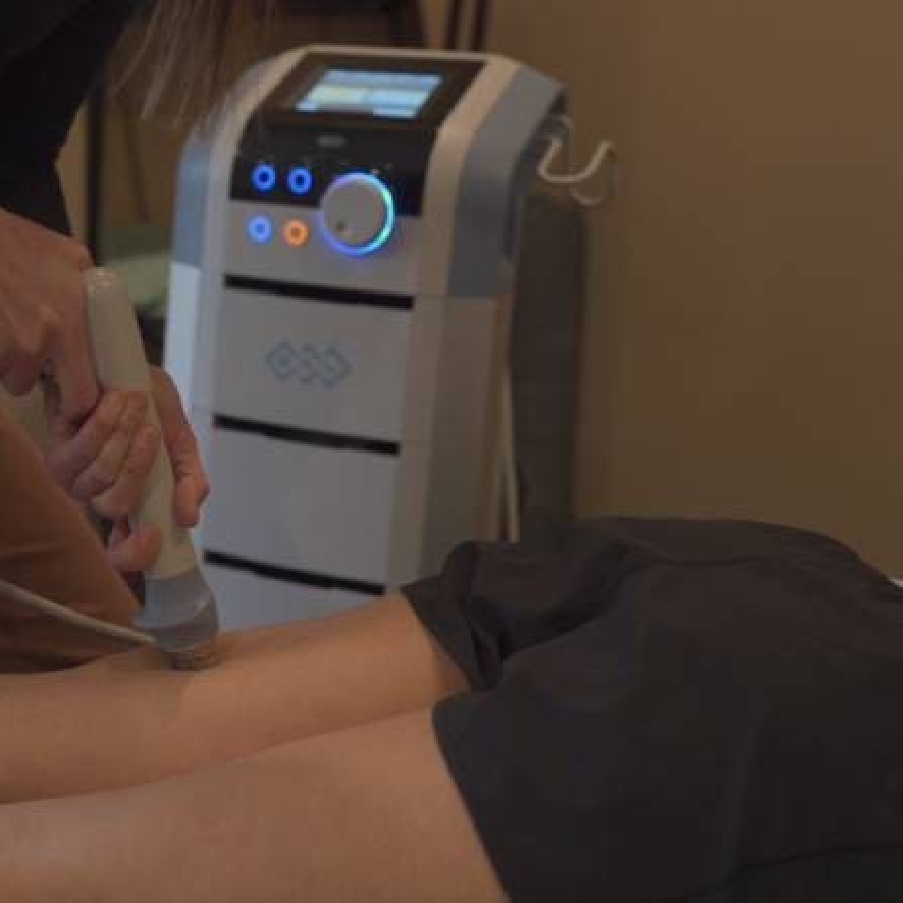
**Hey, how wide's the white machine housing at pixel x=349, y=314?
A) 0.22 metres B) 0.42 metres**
B

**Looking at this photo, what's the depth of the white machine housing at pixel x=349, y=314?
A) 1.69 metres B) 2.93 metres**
B

